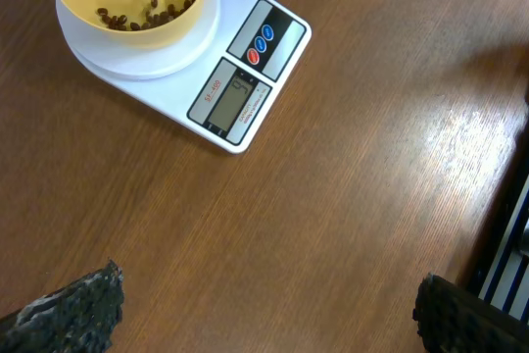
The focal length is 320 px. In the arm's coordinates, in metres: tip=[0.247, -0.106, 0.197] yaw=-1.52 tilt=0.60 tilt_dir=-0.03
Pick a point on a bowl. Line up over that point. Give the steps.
Bowl: pixel (158, 37)
Going straight down, the gripper lands at: (260, 244)
Error right in the image ~ -0.085 m
Error up in the image ~ 0.164 m
Image right, in the arm's axes = (cos(yaw), sin(yaw)) = (cos(-1.52), sin(-1.52)) = (0.051, -0.999)
Image up, in the arm's axes = (-sin(yaw), cos(yaw)) = (0.999, 0.051)
Move = error right * image right + error up * image up = -0.085 * (0.051, -0.999) + 0.164 * (0.999, 0.051) = (0.160, 0.093) m
New position = tip + move = (0.247, -0.106) + (0.160, 0.093) = (0.407, -0.013) m
Distance to move = sqrt(0.160**2 + 0.093**2) = 0.185 m
Lined up to begin with (within 0.02 m)? 0.185 >= 0.02, so no
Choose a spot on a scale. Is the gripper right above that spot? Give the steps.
Scale: pixel (210, 79)
Going straight down, the gripper lands at: (260, 244)
Error right in the image ~ -0.049 m
Error up in the image ~ 0.150 m
Image right, in the arm's axes = (cos(yaw), sin(yaw)) = (cos(-1.52), sin(-1.52)) = (0.051, -0.999)
Image up, in the arm's axes = (-sin(yaw), cos(yaw)) = (0.999, 0.051)
Move = error right * image right + error up * image up = -0.049 * (0.051, -0.999) + 0.150 * (0.999, 0.051) = (0.147, 0.057) m
New position = tip + move = (0.247, -0.106) + (0.147, 0.057) = (0.394, -0.049) m
Distance to move = sqrt(0.147**2 + 0.057**2) = 0.158 m
Lined up (within 0.02 m)? 0.158 >= 0.02, so no
